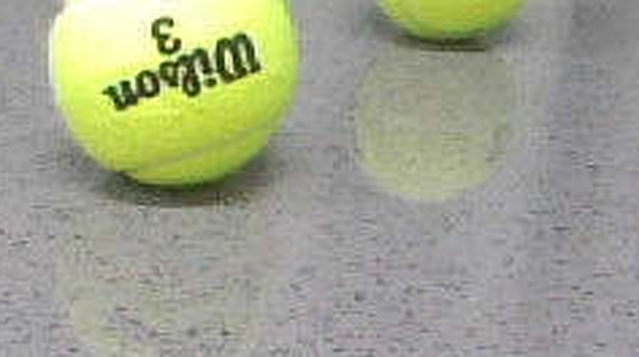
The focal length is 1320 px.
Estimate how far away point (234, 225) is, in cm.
35.6
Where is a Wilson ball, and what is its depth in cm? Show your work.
Location: (174, 52)
Opposite edges: (50, 58), (299, 58)
Size in pixels = 299 - 50 = 249 px
Real size ~ 6.8 cm
Distance = focal length * real size / size in pixels = 1320 * 6.8 / 249 = 36.0 cm
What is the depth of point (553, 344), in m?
0.30
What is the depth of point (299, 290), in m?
0.32
